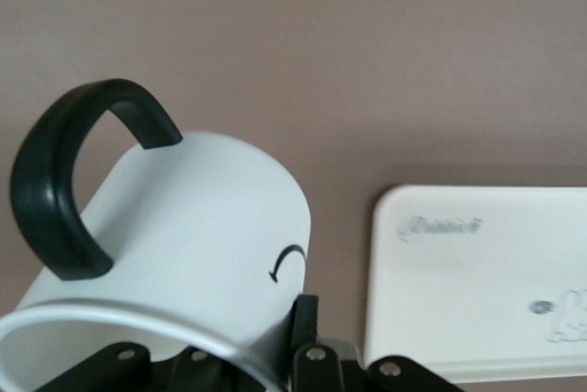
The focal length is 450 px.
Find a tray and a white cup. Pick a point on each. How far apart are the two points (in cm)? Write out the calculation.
Tray: pixel (505, 279), depth ≈ 48.4 cm
White cup: pixel (198, 233), depth ≈ 12.7 cm
Gap across the image ≈ 26.3 cm
Depth gap = 48.4 − 12.7 = 35.7 cm
Total distance = √(gap across the image² + depth gap²) = √(26.3² + 35.7²) = 44.3 cm
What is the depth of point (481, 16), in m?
0.436
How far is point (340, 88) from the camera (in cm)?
43.0
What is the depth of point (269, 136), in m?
0.428
